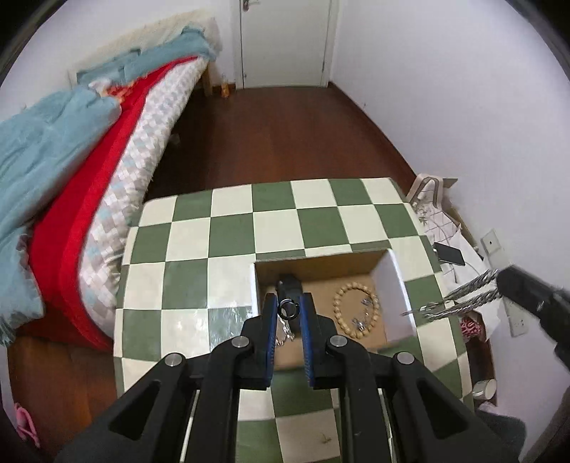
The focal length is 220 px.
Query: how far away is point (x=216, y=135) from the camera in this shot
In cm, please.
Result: 126.4 cm.
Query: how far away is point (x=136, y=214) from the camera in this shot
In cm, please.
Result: 36.7 cm.
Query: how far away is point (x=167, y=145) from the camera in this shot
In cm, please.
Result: 120.6 cm.
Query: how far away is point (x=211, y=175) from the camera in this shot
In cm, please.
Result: 105.7 cm.
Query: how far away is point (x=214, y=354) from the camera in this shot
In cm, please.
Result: 6.8 cm.
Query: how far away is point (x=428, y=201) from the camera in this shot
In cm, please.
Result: 72.1 cm.
